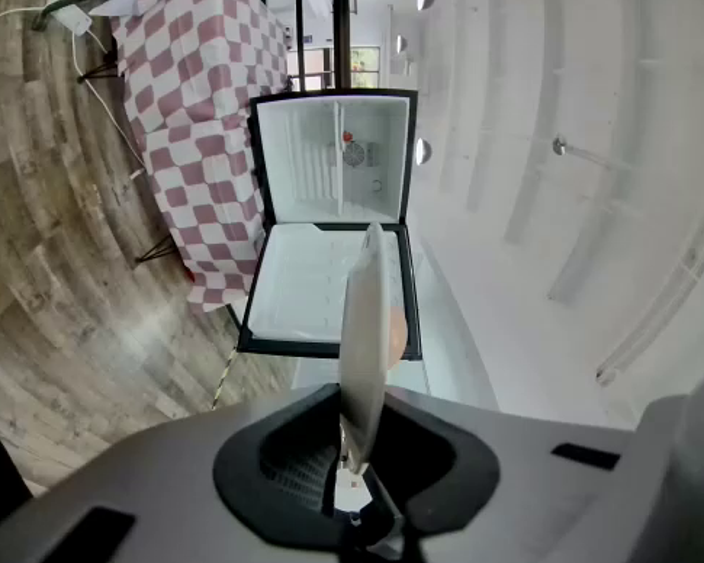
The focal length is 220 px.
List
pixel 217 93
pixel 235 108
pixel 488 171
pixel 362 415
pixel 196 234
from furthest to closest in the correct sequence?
pixel 488 171 → pixel 196 234 → pixel 235 108 → pixel 217 93 → pixel 362 415

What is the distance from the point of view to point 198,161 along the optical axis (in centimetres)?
48.6

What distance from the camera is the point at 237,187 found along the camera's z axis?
21.12 inches

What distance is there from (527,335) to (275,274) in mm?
2507

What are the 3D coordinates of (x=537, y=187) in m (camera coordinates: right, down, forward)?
(2.506, -1.262, 2.293)

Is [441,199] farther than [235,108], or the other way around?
[441,199]

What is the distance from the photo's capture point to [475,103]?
2.534m

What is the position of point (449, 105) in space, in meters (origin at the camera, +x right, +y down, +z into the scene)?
(1.485, -2.697, 2.638)

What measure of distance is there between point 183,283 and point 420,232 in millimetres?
3205

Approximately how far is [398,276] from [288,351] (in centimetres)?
34.4

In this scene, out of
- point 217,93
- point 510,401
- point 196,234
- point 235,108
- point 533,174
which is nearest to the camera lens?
point 217,93

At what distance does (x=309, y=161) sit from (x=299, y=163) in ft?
0.132

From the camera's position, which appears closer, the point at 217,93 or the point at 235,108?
the point at 217,93

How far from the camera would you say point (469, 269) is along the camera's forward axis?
8.776ft

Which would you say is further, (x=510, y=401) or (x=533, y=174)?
(x=533, y=174)

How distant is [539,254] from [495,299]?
3.298 ft

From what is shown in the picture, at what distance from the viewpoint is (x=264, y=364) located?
7.749 feet

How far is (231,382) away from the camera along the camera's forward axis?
1.681 meters

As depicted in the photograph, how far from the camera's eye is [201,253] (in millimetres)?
675

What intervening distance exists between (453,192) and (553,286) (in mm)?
2257

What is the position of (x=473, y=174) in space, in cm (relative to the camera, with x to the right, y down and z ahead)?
(212.4, -186.2, 330.4)

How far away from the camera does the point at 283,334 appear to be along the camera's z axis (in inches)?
19.64

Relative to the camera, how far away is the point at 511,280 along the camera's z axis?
7.976ft
